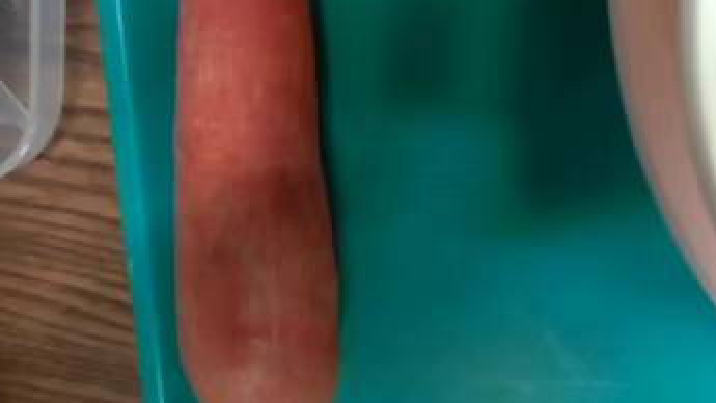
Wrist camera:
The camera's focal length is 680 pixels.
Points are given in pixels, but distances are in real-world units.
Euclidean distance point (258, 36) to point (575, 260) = 69 mm
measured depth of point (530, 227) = 125 mm
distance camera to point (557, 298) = 127 mm
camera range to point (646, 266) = 122 mm
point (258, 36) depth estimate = 107 mm
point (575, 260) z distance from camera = 125 mm
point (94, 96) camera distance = 139 mm
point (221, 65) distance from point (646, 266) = 83 mm
